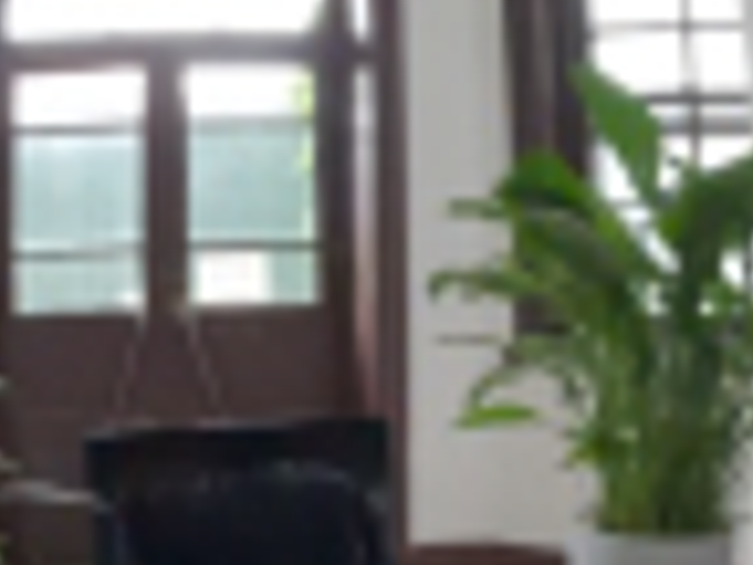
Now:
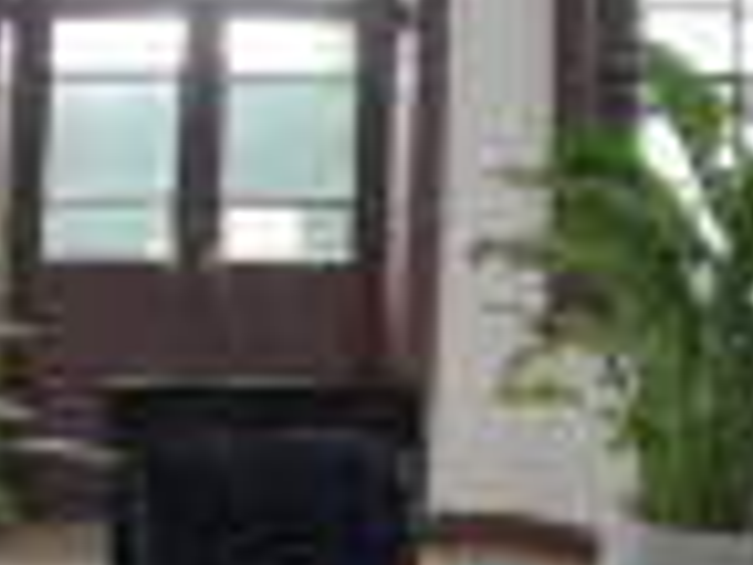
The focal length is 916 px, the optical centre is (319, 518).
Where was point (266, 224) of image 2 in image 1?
[234, 268]
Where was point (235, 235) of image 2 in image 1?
[204, 281]
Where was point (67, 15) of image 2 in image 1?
[28, 71]
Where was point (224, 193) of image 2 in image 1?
[192, 240]
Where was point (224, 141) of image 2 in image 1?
[188, 188]
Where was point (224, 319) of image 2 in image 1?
[197, 363]
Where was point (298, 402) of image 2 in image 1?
[271, 441]
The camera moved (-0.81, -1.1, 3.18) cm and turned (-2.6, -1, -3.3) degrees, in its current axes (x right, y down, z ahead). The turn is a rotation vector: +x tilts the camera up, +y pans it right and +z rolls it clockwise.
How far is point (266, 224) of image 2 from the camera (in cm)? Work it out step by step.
In image 1: (234, 268)
Lens distortion: too large to triangulate
Estimated depth ≈ 379.3 cm
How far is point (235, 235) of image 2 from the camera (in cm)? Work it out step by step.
In image 1: (204, 281)
Lens distortion: too large to triangulate
Estimated depth ≈ 379.4 cm
